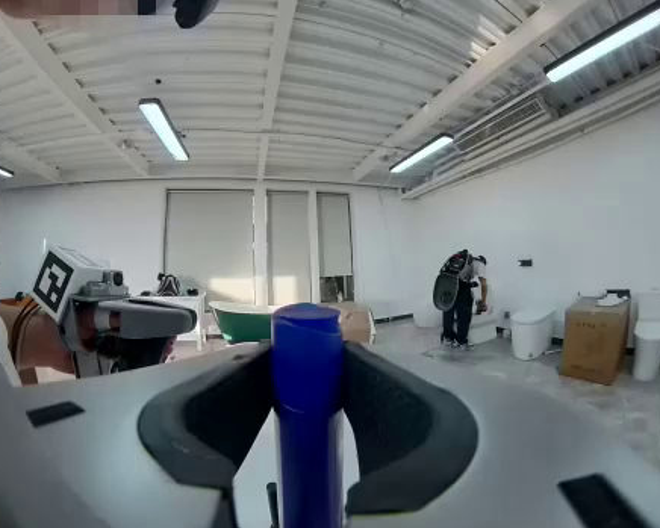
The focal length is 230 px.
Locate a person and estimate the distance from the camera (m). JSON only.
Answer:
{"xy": [463, 295], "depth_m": 2.754}

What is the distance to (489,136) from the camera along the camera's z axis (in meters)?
2.310

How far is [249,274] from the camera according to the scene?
148.70 inches

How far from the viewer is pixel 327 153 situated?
10.786 feet

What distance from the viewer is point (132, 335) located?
0.183 meters

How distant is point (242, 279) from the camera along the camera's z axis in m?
3.742

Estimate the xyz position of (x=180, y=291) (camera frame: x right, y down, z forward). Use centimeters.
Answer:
(-220.7, 46.3, 303.5)

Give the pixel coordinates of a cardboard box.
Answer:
(597,341)

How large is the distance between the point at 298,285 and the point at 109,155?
3.820 m

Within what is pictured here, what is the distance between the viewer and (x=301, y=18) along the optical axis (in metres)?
1.048

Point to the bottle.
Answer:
[308, 431]

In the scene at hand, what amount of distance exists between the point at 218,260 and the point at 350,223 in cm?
255.1

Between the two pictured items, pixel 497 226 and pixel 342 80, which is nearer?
pixel 342 80

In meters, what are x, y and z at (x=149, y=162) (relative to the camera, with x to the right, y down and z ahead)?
(-2.889, -1.556, 2.781)

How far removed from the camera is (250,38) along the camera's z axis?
1144mm

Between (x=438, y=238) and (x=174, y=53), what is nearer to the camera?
(x=174, y=53)

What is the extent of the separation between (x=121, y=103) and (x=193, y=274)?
2724mm

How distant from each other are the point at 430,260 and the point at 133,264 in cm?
548.1

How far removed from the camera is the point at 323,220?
428.4 cm

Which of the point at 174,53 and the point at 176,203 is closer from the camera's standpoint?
the point at 174,53
